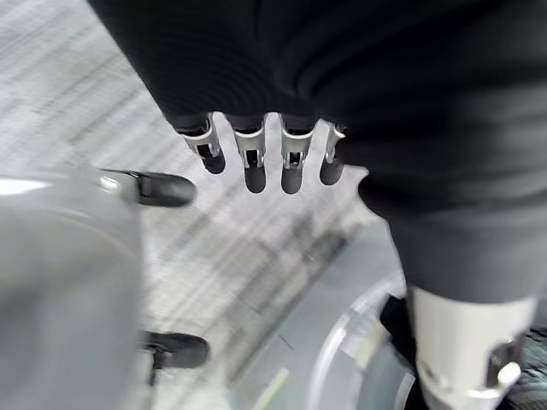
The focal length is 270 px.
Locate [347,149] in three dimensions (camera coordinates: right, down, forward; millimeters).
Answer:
(20, -21, 80)

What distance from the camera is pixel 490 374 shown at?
11.4 cm

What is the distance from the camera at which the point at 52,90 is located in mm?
466

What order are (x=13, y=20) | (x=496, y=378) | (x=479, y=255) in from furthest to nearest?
(x=13, y=20), (x=496, y=378), (x=479, y=255)

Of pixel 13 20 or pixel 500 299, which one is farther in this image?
pixel 13 20

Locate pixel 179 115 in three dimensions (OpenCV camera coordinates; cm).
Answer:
(-3.8, -4.0, 10.2)

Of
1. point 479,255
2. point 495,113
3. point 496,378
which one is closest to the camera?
point 495,113

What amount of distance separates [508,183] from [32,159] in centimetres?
63.3

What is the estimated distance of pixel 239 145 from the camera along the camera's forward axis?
0.522 feet

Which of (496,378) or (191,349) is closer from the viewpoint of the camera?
(496,378)

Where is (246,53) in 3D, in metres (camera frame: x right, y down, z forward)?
(-0.008, -0.042, 0.068)

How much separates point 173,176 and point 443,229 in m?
0.520

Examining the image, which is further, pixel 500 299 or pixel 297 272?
pixel 297 272

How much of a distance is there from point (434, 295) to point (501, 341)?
40mm

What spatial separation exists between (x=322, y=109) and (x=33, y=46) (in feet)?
2.078

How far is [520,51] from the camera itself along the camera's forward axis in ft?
0.147

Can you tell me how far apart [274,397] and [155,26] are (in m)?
0.547

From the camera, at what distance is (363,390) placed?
15.16 inches

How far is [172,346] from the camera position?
0.494 m

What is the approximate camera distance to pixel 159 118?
536mm

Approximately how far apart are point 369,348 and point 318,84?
1.488ft

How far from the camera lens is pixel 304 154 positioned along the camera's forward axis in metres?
0.165

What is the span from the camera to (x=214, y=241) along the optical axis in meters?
0.593
